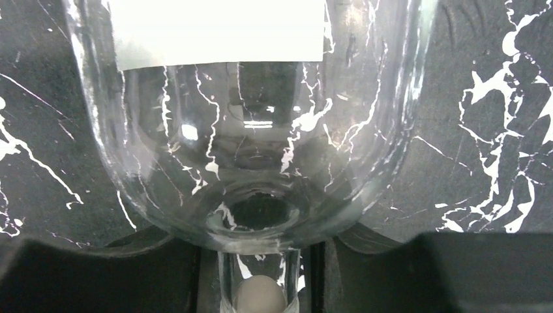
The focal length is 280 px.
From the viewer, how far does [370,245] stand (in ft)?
0.229

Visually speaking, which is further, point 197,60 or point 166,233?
point 197,60

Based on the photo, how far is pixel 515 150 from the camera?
0.141 meters

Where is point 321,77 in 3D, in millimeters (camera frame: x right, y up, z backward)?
(20, 36, -125)

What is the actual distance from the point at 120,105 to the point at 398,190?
147 millimetres

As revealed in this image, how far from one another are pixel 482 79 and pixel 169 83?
0.144 metres

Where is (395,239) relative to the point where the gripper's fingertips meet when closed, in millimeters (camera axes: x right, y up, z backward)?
(76, -28, -12)

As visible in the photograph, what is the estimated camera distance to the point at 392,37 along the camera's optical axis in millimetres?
121

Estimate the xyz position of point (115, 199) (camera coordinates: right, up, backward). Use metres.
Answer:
(-0.090, -0.022, -0.157)

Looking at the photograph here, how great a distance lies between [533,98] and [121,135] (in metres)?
0.199

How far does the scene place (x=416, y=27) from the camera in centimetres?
12.2

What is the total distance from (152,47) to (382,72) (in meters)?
0.102

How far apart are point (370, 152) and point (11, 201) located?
200mm

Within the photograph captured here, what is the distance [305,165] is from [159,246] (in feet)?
0.276

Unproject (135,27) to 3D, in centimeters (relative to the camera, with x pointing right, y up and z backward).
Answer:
(-6.1, 5.7, -12.1)

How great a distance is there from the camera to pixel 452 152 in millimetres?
142

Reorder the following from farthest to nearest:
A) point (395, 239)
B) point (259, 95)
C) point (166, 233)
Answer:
point (395, 239) > point (259, 95) > point (166, 233)

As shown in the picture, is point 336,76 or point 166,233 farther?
point 336,76

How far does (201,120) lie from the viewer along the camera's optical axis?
0.434 feet

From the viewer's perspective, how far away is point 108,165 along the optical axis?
0.496 ft

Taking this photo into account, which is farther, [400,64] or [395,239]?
[395,239]

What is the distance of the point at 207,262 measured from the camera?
0.112 m

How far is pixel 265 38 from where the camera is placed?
4.67 inches

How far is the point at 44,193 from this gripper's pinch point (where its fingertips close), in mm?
123

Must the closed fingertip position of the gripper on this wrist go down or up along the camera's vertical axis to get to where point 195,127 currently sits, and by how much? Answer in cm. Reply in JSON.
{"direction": "up", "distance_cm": 3.3}

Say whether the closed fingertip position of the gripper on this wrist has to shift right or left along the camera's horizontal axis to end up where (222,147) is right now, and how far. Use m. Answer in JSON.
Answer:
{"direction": "left", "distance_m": 0.019}

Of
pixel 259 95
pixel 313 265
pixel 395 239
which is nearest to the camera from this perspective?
pixel 313 265
